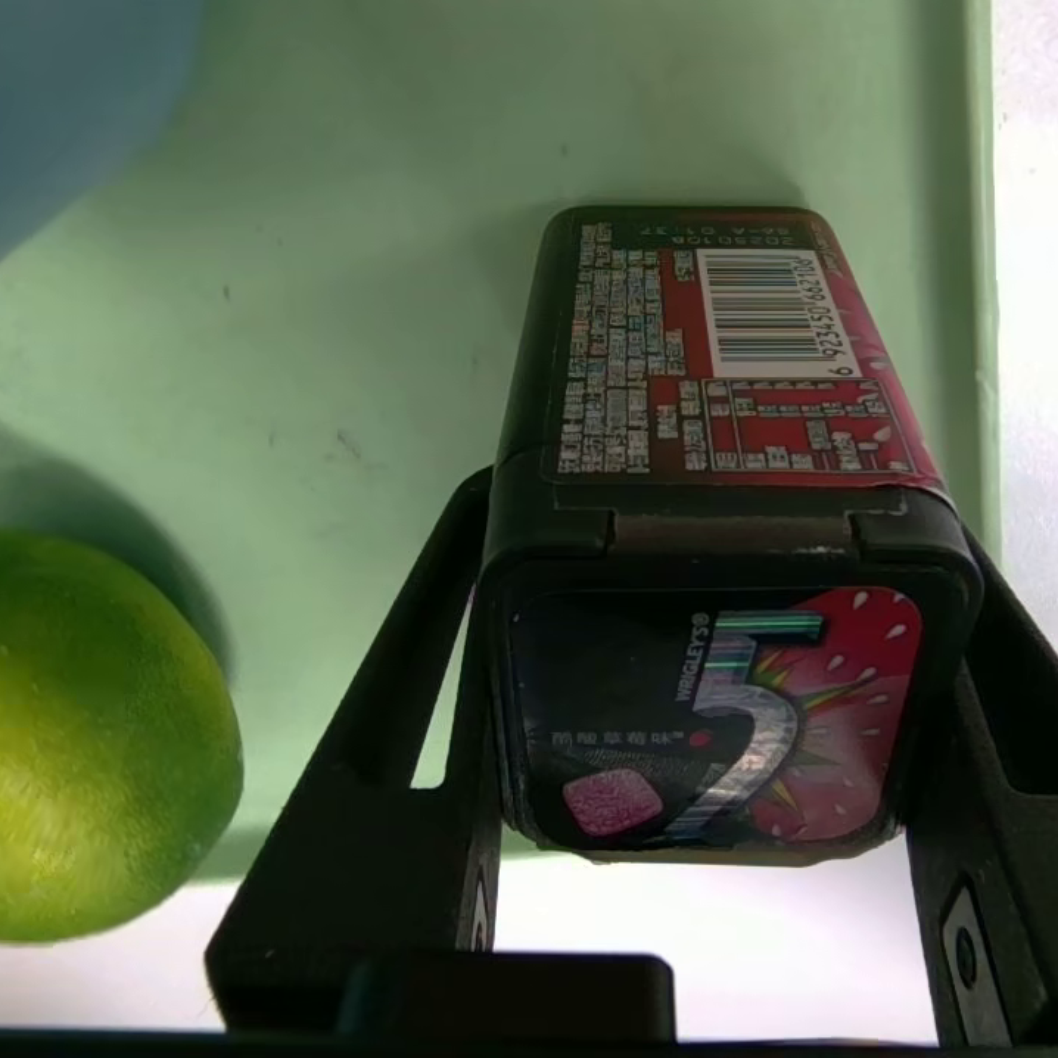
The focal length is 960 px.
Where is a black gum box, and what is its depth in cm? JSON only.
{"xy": [730, 584], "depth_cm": 8.4}
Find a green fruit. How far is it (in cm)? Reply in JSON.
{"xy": [15, 713], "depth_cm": 15.1}
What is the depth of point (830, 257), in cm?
12.9
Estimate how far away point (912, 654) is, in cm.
8.9
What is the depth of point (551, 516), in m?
0.085
